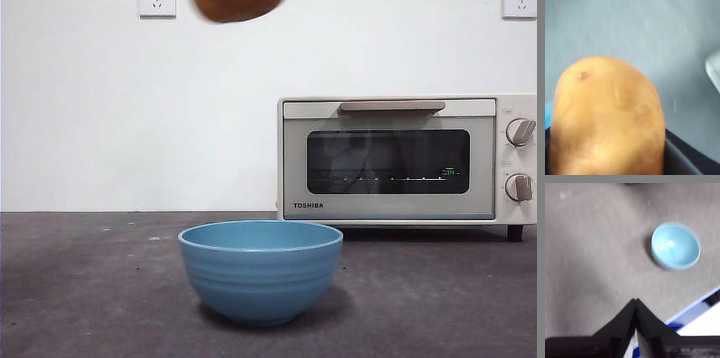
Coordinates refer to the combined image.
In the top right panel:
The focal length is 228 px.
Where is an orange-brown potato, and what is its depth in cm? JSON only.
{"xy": [607, 132], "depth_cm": 8.7}
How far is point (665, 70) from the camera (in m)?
0.401
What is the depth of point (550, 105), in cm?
36.7
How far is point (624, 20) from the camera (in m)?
0.395
